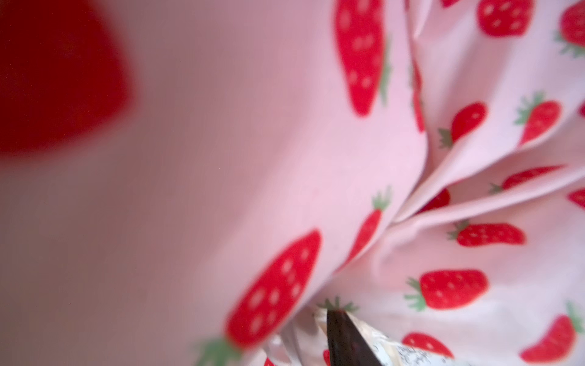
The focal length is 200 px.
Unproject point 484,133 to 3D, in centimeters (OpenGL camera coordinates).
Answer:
(6.7, 1.7, -6.9)

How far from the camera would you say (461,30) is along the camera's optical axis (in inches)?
2.64

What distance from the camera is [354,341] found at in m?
0.068

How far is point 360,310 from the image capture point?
0.101m

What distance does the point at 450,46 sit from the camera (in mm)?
69

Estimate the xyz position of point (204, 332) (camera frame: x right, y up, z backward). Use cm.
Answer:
(-2.3, -3.8, -5.7)

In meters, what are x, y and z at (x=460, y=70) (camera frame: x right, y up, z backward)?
(0.059, 0.038, -0.070)

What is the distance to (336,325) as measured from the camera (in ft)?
0.262

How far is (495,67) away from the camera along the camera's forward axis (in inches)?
2.57

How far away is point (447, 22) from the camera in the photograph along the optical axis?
0.067m

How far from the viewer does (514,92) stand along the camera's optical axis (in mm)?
65

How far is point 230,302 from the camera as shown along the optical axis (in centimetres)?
6.1
